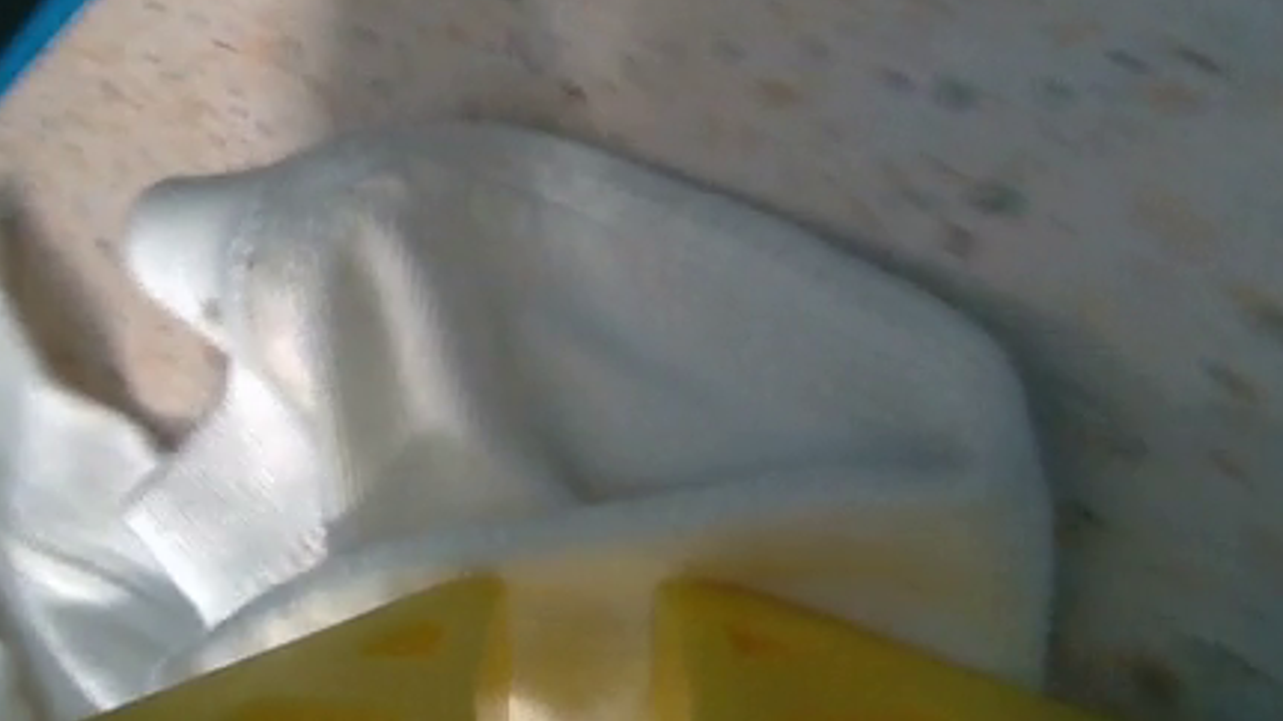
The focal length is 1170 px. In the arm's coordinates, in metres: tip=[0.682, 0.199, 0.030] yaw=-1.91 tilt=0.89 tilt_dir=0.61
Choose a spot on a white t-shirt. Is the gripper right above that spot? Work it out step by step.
White t-shirt: pixel (590, 341)
Going straight down, the gripper lands at: (581, 635)
Offset right in the image ≈ 0.000 m
Offset up in the image ≈ 0.023 m
Image right, in the arm's axes = (cos(yaw), sin(yaw)) = (cos(-1.91), sin(-1.91)) = (-0.333, -0.943)
Image up, in the arm's axes = (-sin(yaw), cos(yaw)) = (0.943, -0.333)
Move = offset right × image right + offset up × image up = 0.000 × (-0.333, -0.943) + 0.023 × (0.943, -0.333) = (0.022, -0.008) m
Goal = tip + move = (0.682, 0.199) + (0.022, -0.008) = (0.704, 0.191) m
Distance to move = √(0.022² + (-0.008)²) = 0.023 m
Lined up (within 0.02 m)? 0.023 ≥ 0.02, so no
